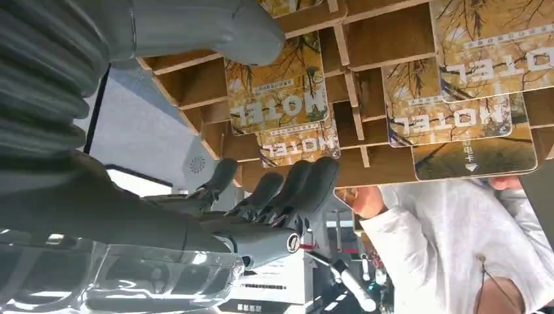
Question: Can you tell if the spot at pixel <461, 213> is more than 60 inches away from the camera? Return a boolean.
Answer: false

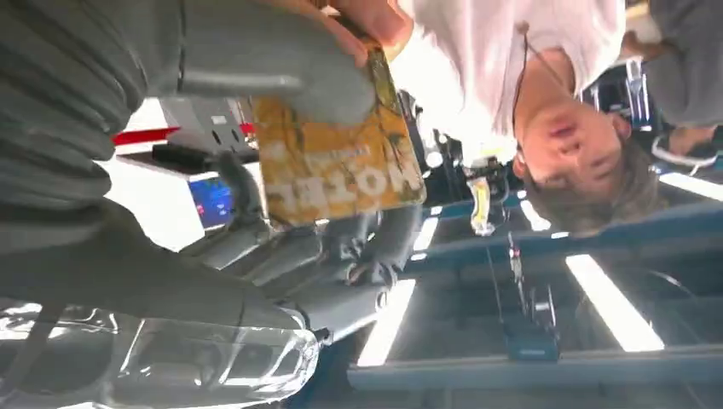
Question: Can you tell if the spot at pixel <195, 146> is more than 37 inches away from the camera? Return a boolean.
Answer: true

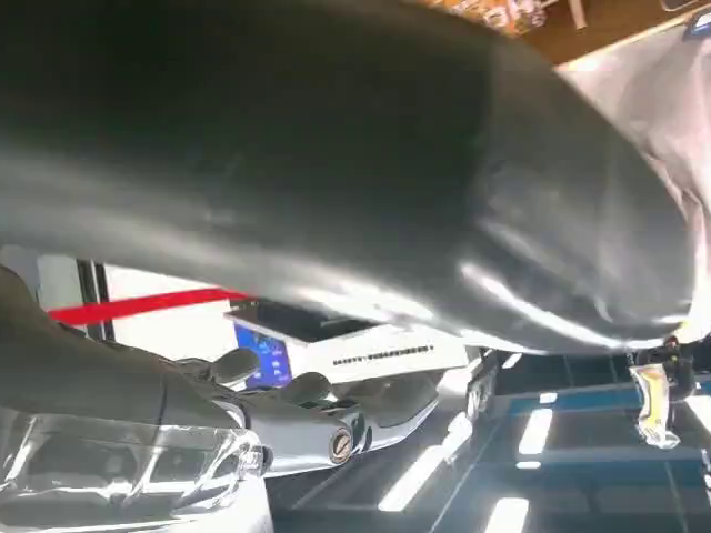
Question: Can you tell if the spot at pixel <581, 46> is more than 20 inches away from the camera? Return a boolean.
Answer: false

